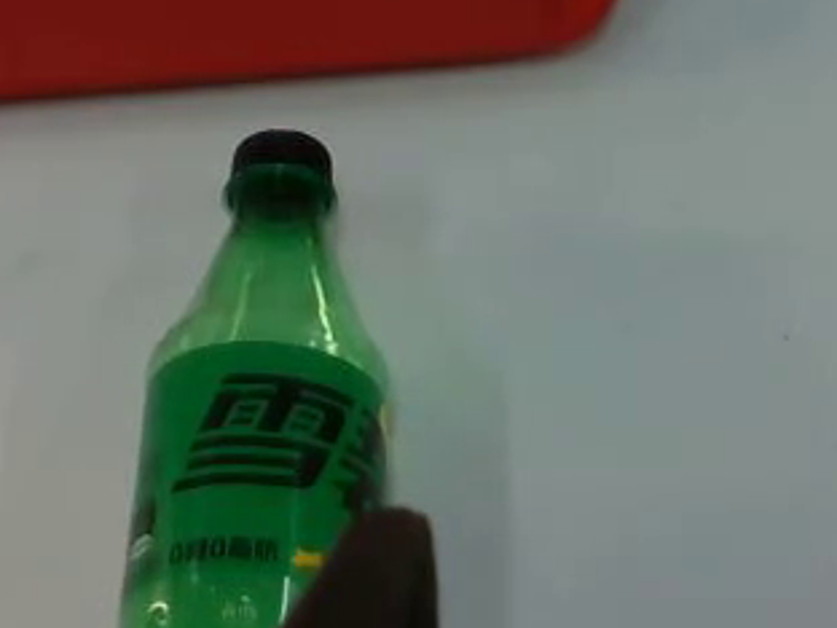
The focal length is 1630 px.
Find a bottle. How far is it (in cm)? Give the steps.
Pixel: (261, 436)
Opposite edges: (143, 442), (385, 472)
Size in the image = sqrt((385 - 143)^2 + (472 - 442)^2) = 244 px
Physical size ≈ 5.7 cm
Distance = focal length * physical size / size in the image = 1630 * 5.7 / 244 = 38.1 cm
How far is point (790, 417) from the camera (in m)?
0.440
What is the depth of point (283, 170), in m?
0.446
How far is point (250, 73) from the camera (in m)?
0.522
